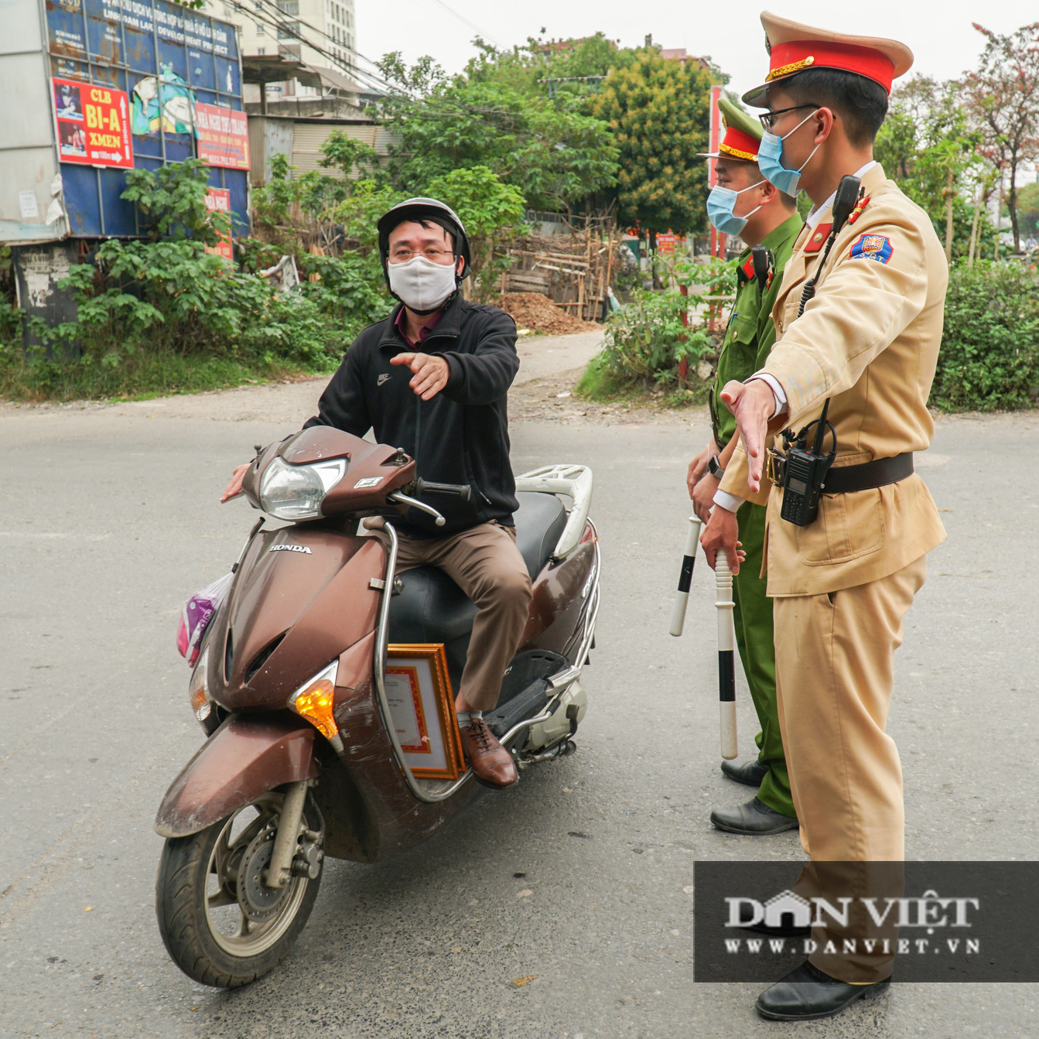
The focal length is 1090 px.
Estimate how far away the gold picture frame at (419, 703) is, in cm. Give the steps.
Edge pixels: (411, 644), (435, 779)
Physical size ≈ 34.7 cm
Apparent size = √((435 − 411)² + (779 − 644)²) = 137 px
Depth = focal length × physical size / apparent size = 1090 × 34.7 / 137 = 276.1 cm
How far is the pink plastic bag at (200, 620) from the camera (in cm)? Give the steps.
Edge pixels: (231, 572), (188, 665)
Physical size ≈ 26.9 cm
Apparent size = √((231 − 188)² + (665 − 572)²) = 102 px
Depth = focal length × physical size / apparent size = 1090 × 26.9 / 102 = 287.5 cm
